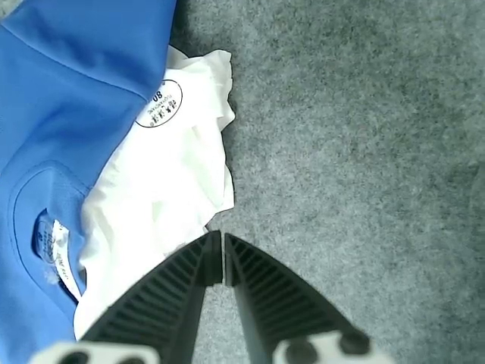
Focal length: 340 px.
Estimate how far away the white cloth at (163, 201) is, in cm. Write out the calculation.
True span ≈ 6.7 cm
Edges: (104, 168), (205, 225)
Apparent span = sqrt((205 - 104)^2 + (225 - 168)^2) = 116 px
Distance = focal length * true span / apparent span = 340 * 6.7 / 116 = 19.6 cm
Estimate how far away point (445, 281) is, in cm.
24.3
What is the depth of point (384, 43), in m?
0.198
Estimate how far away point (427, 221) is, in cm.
22.8
